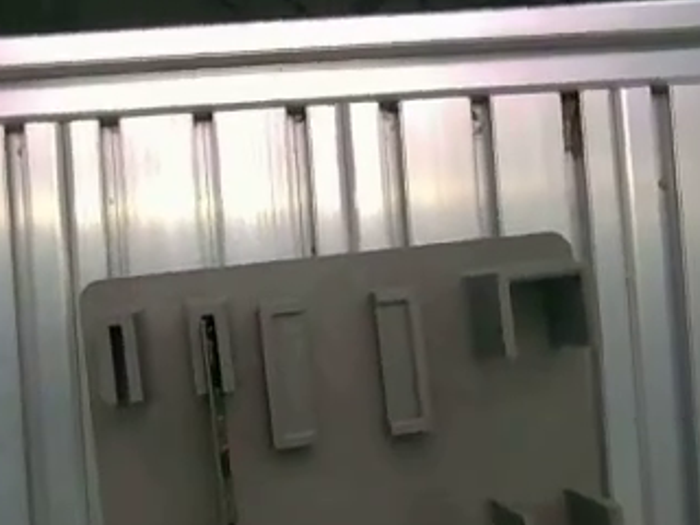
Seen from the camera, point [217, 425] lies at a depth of 13.3 in.
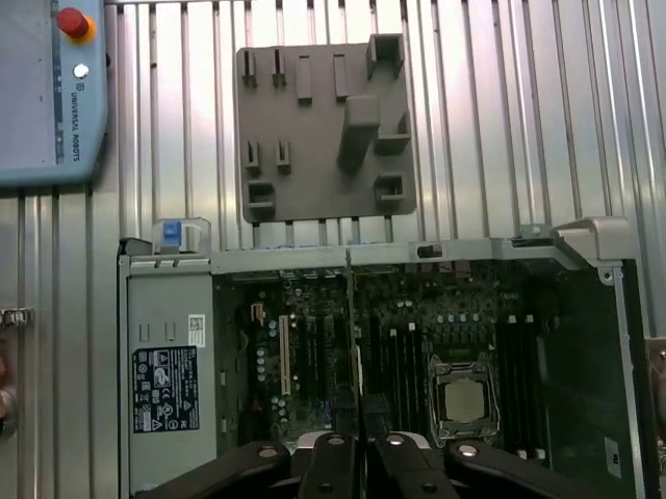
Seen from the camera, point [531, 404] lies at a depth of 18.3 in.
